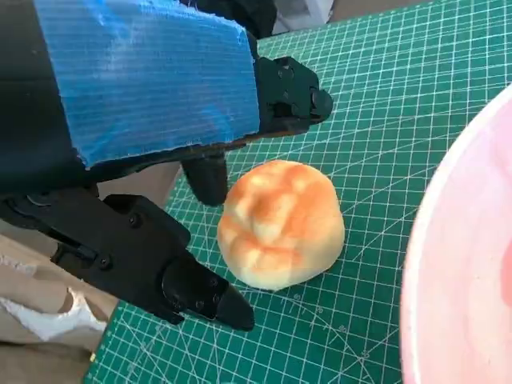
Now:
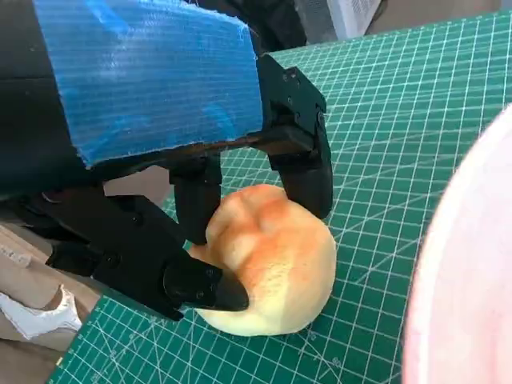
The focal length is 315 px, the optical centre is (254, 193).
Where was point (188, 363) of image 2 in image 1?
[214, 345]
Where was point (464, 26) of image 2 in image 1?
[431, 10]
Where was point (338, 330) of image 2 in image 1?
[341, 302]
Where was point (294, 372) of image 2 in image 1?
[308, 341]
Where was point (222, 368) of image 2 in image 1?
[244, 345]
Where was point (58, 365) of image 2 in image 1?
[92, 360]
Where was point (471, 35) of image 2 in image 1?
[438, 19]
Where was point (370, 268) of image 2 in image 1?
[364, 246]
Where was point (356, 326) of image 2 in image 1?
[356, 297]
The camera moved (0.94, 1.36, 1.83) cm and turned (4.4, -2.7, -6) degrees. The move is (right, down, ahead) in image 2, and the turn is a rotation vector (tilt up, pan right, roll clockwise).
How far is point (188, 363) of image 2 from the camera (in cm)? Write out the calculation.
Same point in image 1: (214, 345)
Lens distortion: small
Without the rotation = (214, 345) rotated by (-4.4, 2.7, 6) degrees = (210, 370)
Shift in x = 210 - 188 = 22 px
Pixels from centre = 210 - 254 = -44 px
Depth = (focal length × move right - pixels from centre × move ahead) / shift = (315 × 0.94 - (-44) × 1.83) / 22 = (296.1 - (-80.52)) / 22 = 376.62 / 22 = 17.1 cm
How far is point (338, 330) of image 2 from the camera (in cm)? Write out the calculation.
Same point in image 1: (341, 302)
Lens distortion: small
Without the rotation = (341, 302) rotated by (-4.4, 2.7, 6) degrees = (346, 341)
Shift in y = 341 - 330 = 11 px
Pixels from centre = 341 - 193 = 148 px
Depth = (focal length × move down - pixels from centre × move ahead) / shift = (315 × 1.36 - 148 × 1.83) / 11 = (428.4 - 270.84) / 11 = 157.56 / 11 = 14.3 cm
